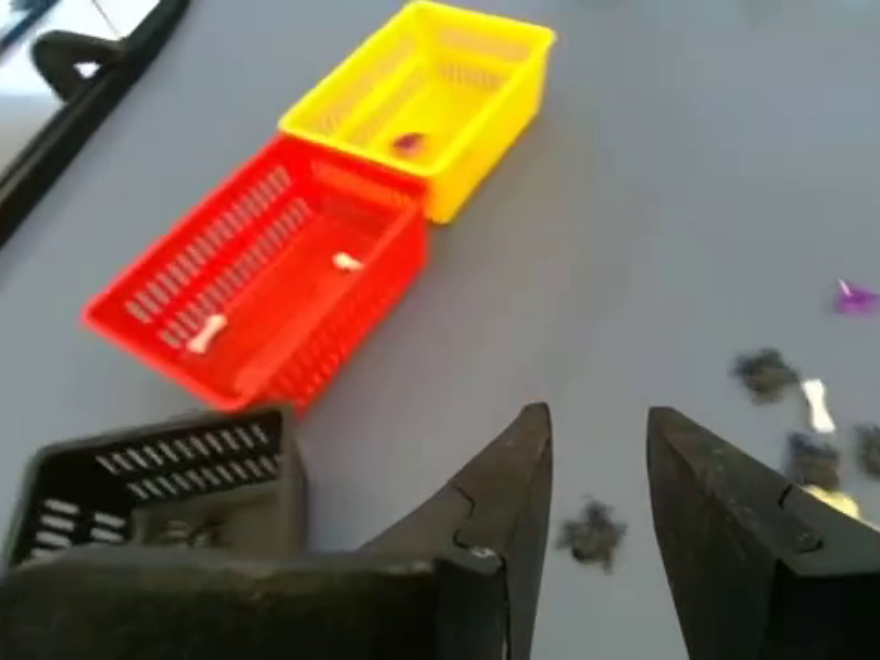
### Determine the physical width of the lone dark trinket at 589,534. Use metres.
0.027 metres or so.

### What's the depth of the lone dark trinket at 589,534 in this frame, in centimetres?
I'd say 26.4 centimetres.

